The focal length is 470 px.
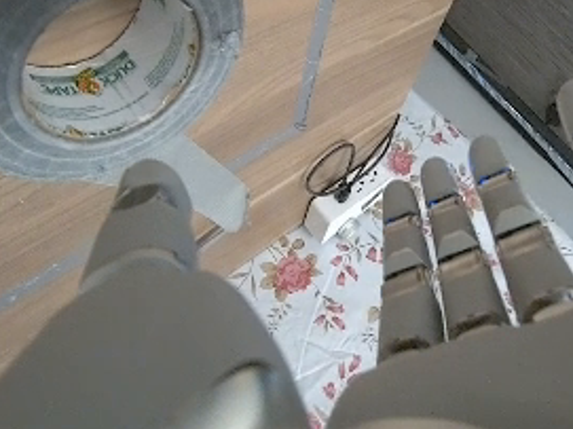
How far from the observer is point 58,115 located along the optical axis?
0.24 metres

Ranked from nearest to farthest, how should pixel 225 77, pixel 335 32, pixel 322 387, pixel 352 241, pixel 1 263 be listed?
pixel 225 77 < pixel 1 263 < pixel 335 32 < pixel 322 387 < pixel 352 241

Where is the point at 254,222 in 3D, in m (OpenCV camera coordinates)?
(-0.035, 0.010, 0.617)

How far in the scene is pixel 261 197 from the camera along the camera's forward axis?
57.2 cm

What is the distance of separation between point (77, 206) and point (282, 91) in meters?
0.18

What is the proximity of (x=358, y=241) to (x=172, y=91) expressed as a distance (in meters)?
0.54

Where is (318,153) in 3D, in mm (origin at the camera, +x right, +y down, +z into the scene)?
(43, -70, 587)

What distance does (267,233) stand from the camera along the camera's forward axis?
0.68 metres

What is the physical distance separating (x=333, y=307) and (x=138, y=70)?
499 millimetres

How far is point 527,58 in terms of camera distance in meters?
1.67

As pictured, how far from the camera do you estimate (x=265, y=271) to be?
0.72 meters

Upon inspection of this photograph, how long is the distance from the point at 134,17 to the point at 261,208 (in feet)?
1.11

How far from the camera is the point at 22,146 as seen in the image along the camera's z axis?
0.22m

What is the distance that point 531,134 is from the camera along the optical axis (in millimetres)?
1783

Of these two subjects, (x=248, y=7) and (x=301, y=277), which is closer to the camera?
(x=248, y=7)

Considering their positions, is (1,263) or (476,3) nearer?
(1,263)

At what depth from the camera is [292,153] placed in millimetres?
536

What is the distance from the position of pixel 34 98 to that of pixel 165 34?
0.07m

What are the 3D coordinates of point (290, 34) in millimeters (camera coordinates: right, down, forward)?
(6, -128, 369)

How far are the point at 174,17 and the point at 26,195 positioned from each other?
0.494 ft

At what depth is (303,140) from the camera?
1.731 feet

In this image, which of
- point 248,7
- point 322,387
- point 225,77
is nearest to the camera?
point 225,77

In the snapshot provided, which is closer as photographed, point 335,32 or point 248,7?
point 248,7
